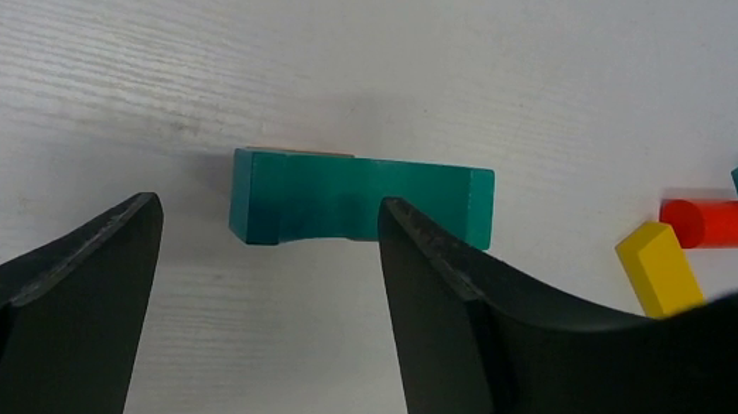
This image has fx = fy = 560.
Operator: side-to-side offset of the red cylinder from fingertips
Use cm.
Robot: right: 20.1 cm
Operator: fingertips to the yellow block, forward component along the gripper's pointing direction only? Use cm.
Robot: 4.4 cm
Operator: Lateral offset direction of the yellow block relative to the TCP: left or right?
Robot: right
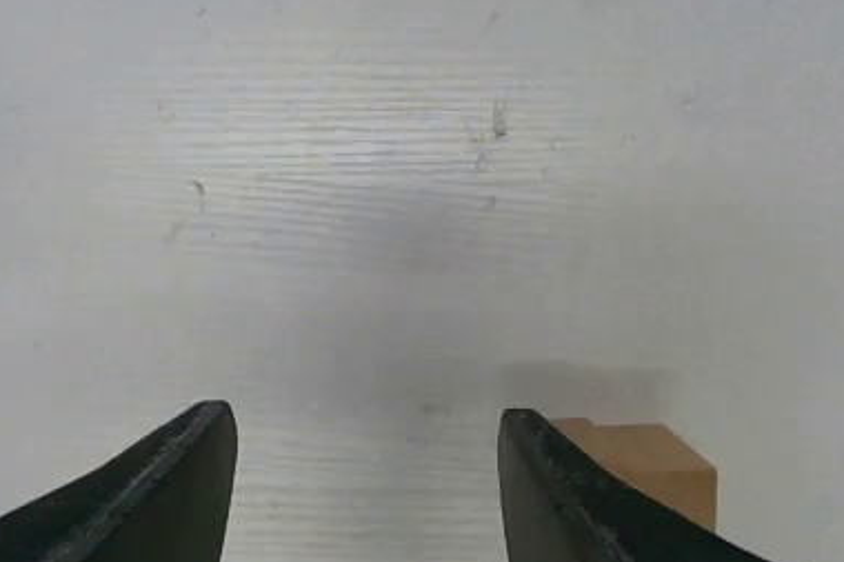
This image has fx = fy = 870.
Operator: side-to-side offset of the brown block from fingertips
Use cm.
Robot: right: 7.6 cm
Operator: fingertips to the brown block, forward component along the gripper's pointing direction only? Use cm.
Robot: 4.7 cm
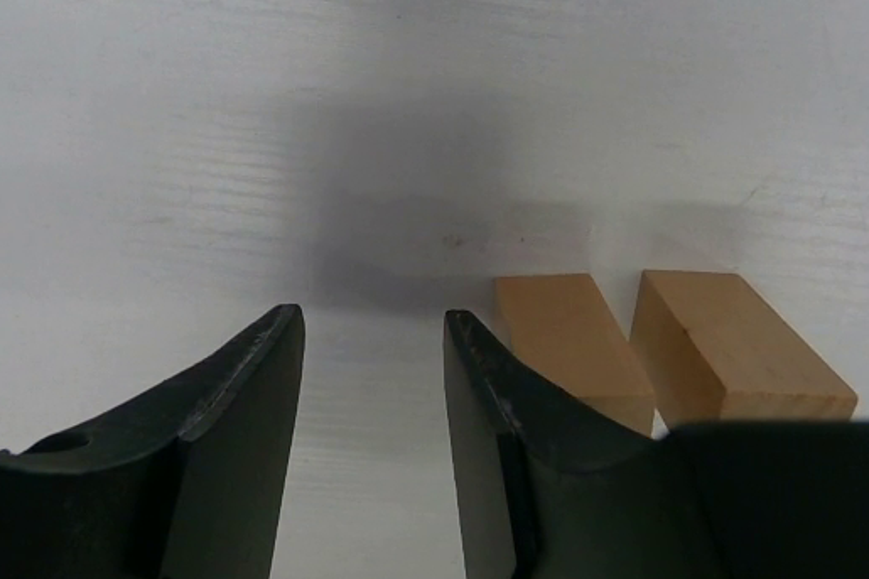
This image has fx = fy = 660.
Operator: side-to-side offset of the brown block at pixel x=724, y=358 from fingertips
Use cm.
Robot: right: 7.0 cm
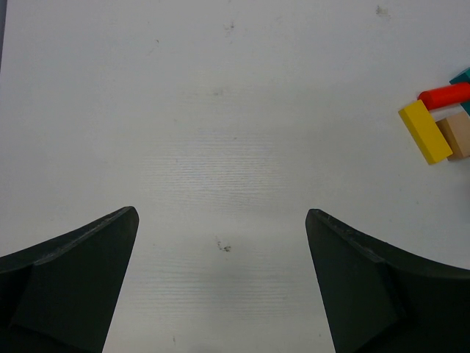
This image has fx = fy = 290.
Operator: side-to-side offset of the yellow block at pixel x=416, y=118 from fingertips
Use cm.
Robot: right: 22.4 cm
